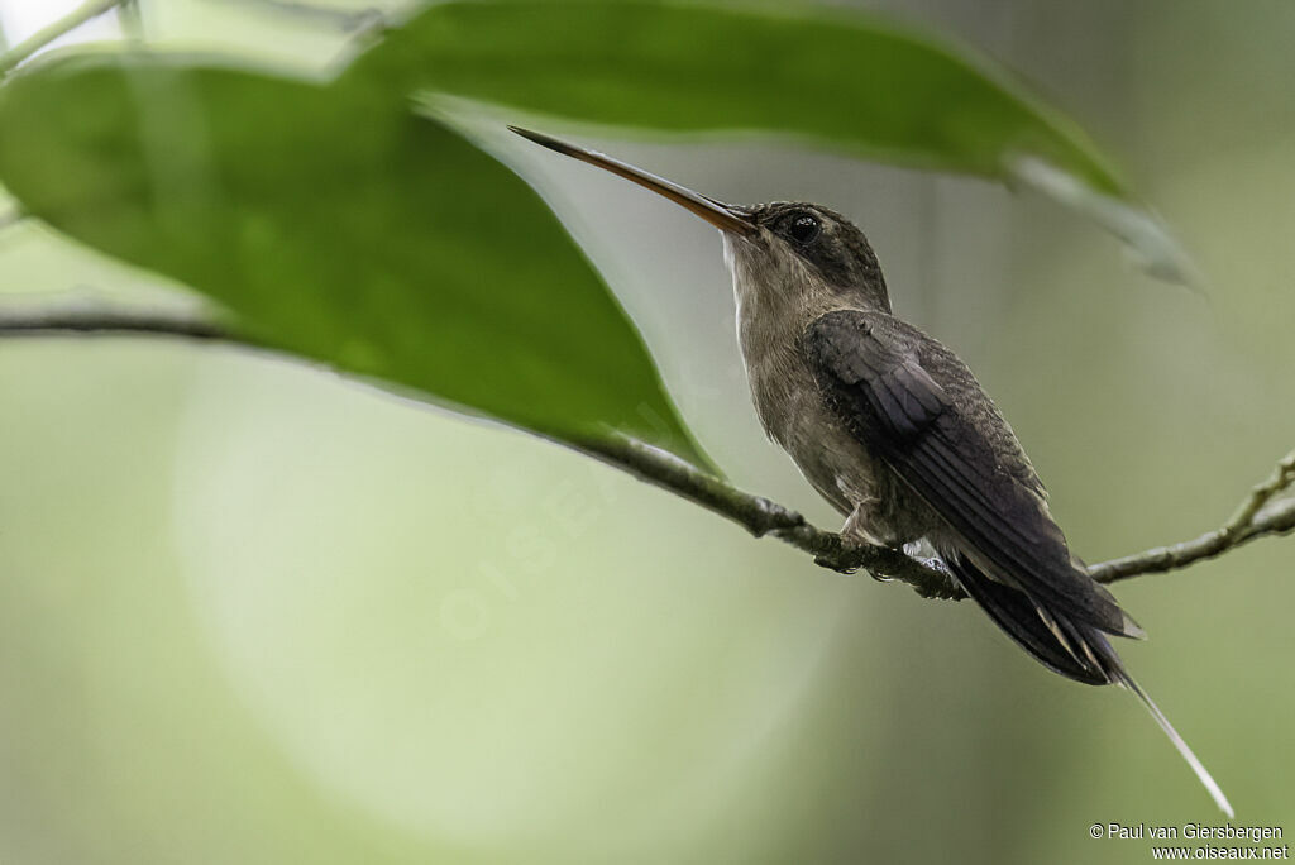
the hummingbird at (903, 431) maximum length (m) = 0.127
required jaw opening for the hummingbird at (903, 431) (m) = 0.025
lens-to-hummingbird at (903, 431) distance (m) = 0.210
